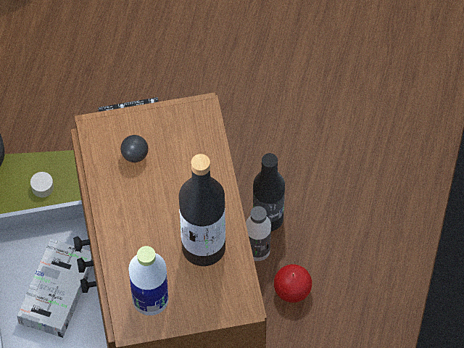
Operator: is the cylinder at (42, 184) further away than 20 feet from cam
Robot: Nope
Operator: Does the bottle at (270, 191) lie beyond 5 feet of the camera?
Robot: Yep
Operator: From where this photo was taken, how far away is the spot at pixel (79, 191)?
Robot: 12.6 feet
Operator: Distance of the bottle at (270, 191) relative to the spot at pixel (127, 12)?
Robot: 2.0 feet
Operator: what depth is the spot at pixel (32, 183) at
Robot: 12.6 feet
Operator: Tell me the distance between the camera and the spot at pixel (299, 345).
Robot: 12.1 feet
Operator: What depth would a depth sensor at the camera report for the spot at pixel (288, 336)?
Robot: 12.2 feet
